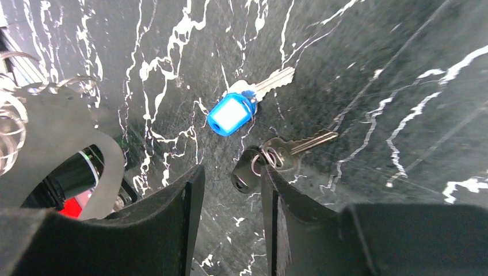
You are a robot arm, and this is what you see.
### Tool tip moves 60 millimetres along its heading. Still short of the blue-tagged key located at (232, 112) afterwards? Answer yes or no.
no

